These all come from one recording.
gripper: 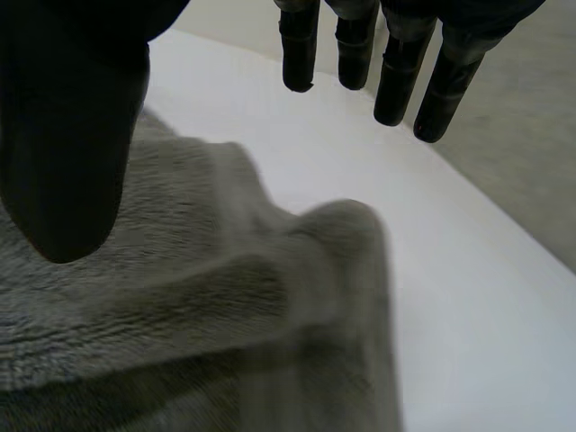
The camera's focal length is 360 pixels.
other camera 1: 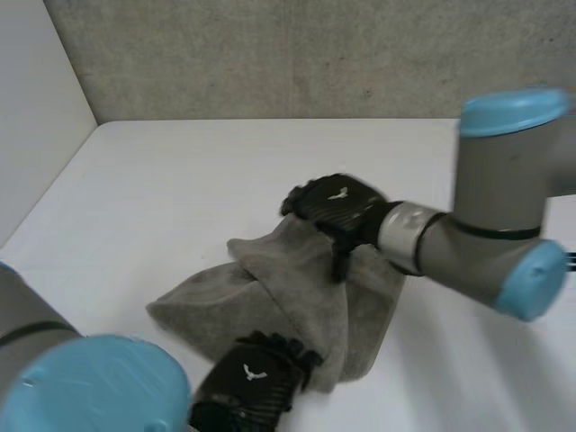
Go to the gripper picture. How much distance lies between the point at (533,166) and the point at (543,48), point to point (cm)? 18.9
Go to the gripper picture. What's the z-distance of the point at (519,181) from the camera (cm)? 59.5
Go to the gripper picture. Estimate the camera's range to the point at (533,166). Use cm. 57.6
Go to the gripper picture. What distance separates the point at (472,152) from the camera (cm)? 66.2
